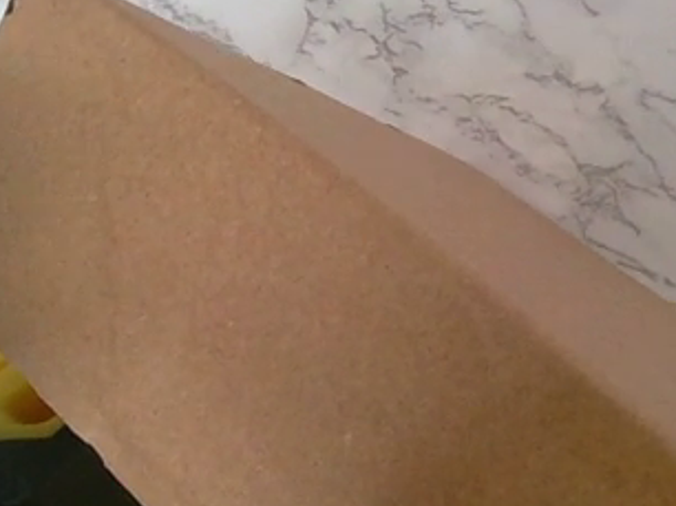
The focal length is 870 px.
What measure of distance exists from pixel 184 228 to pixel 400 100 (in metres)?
0.18

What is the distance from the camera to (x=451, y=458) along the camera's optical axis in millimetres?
87

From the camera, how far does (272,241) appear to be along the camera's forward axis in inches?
3.89

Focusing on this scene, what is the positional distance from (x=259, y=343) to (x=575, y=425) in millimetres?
36

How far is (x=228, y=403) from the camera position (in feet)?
0.33

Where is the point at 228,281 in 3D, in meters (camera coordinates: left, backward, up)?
(0.013, -0.101, -0.003)

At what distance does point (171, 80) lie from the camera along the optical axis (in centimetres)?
10.8

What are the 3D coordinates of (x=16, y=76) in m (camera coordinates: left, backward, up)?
(0.043, -0.120, 0.024)

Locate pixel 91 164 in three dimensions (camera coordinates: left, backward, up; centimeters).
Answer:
(3.1, -11.2, 1.1)

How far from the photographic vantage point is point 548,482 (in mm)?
82

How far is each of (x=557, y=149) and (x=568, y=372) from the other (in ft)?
0.58

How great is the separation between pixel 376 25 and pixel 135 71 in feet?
0.62

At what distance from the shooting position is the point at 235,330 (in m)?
0.10

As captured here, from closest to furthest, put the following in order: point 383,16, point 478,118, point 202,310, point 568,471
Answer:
point 568,471 → point 202,310 → point 478,118 → point 383,16

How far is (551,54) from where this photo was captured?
10.07 inches

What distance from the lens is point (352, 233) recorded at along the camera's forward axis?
3.71 inches

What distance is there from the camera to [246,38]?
317mm

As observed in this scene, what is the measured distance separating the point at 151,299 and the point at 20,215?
0.03 meters

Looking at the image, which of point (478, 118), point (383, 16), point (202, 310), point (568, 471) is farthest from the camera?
point (383, 16)

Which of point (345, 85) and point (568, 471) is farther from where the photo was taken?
point (345, 85)

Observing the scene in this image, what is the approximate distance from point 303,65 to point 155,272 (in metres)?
0.21

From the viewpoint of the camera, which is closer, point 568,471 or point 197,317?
point 568,471

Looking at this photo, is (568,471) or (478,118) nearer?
(568,471)
